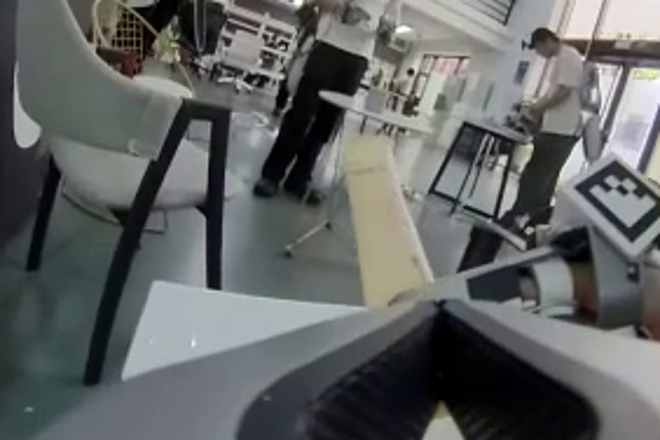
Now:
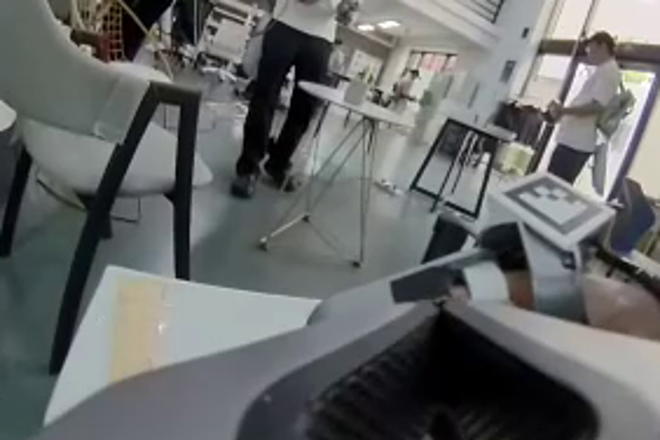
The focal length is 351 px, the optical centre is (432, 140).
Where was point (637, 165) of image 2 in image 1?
[655, 162]
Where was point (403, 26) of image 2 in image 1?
[415, 31]
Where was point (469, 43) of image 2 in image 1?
[481, 45]
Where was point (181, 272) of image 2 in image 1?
[213, 283]
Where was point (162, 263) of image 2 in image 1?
[194, 274]
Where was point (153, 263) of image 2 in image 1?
[184, 274]
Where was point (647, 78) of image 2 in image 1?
out of view
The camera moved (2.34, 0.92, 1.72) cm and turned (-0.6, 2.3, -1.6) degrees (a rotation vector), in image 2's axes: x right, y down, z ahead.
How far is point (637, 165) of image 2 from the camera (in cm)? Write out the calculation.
In image 1: (655, 162)
Lens distortion: too large to triangulate
Depth by eye ≈ 400.3 cm
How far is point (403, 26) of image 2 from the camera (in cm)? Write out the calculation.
In image 1: (415, 31)
Lens distortion: small
Without the rotation = (415, 31) rotated by (0.6, -2.3, 1.6) degrees = (404, 26)
Parallax in x = 404 - 403 = 1 px, too small to triangulate
Depth by eye ≈ 626.4 cm
